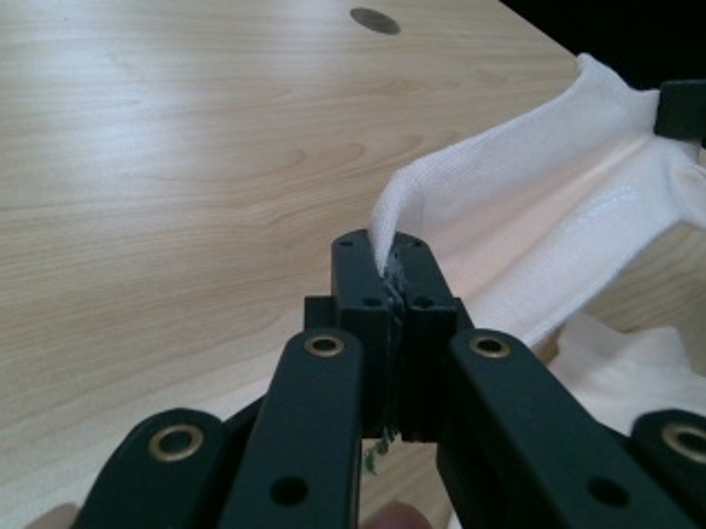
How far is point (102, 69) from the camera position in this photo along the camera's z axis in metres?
0.26

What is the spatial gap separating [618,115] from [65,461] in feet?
0.74

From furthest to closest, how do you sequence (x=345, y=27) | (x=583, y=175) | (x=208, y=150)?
(x=345, y=27) → (x=208, y=150) → (x=583, y=175)

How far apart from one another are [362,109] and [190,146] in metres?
0.13

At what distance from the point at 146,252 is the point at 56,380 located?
62mm

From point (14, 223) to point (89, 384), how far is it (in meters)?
0.08

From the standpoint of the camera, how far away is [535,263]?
0.14 m

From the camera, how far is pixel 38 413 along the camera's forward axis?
0.14m

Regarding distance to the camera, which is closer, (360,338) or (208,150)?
(360,338)

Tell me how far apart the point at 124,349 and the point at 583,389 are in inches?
7.61

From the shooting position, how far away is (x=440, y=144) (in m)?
0.33

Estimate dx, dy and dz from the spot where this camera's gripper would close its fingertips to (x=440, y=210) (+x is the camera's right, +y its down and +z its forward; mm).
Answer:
(20, -22, 22)

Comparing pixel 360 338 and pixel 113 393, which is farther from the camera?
pixel 113 393

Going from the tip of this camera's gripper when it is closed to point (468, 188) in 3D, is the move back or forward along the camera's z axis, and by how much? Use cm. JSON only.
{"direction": "forward", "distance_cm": 3.0}

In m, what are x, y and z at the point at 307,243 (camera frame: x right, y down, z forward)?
(-0.022, -0.010, 0.225)

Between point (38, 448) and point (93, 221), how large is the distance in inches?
3.71

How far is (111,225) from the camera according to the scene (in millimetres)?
193

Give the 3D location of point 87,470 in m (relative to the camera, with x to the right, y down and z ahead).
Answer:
(-0.077, 0.060, 0.134)

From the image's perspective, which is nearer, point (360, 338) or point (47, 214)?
point (360, 338)

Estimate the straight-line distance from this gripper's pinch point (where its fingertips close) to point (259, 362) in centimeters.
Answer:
8.0

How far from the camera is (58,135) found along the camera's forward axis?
216 mm

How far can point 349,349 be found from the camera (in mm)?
72

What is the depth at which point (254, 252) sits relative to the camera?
21.1 centimetres

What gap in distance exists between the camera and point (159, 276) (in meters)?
0.19

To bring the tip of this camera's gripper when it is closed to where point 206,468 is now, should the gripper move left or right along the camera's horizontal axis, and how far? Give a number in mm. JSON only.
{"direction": "left", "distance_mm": 21}

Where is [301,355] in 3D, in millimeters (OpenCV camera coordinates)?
(-8, 14, 71)

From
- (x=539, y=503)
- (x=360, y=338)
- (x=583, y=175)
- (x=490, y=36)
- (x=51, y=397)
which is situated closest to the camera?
(x=539, y=503)
